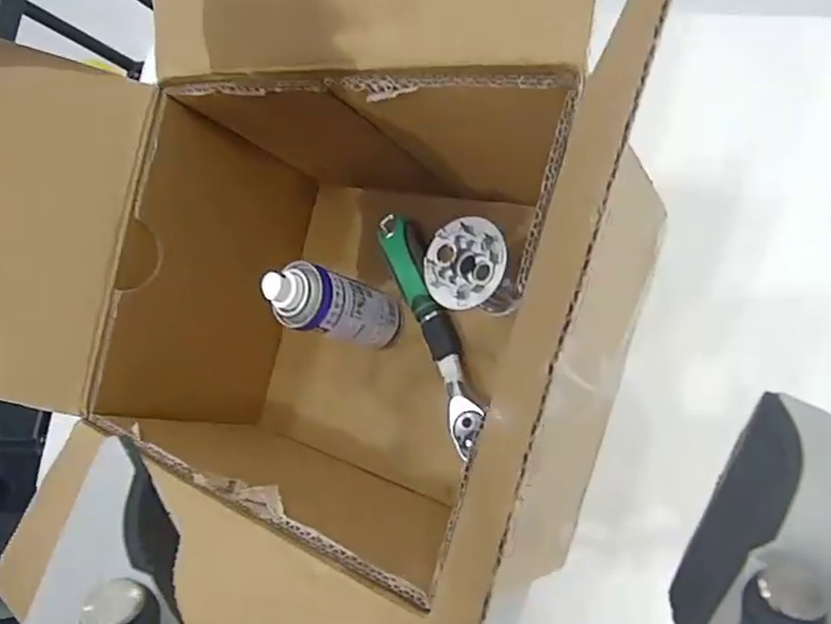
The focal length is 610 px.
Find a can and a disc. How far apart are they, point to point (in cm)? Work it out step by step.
Can: pixel (335, 304), depth ≈ 39.6 cm
Disc: pixel (469, 261), depth ≈ 38.4 cm
Offset in the image plane ≈ 9.1 cm
Depth offset = 39.6 - 38.4 = 1.2 cm
Distance = sqrt(offset in the image plane^2 + depth offset^2) = sqrt(9.1^2 + 1.2^2) = 9.2 cm
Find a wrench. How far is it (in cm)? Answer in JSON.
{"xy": [431, 332], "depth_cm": 42.3}
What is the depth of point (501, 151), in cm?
33.9
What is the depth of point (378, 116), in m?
0.340
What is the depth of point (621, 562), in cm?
37.3
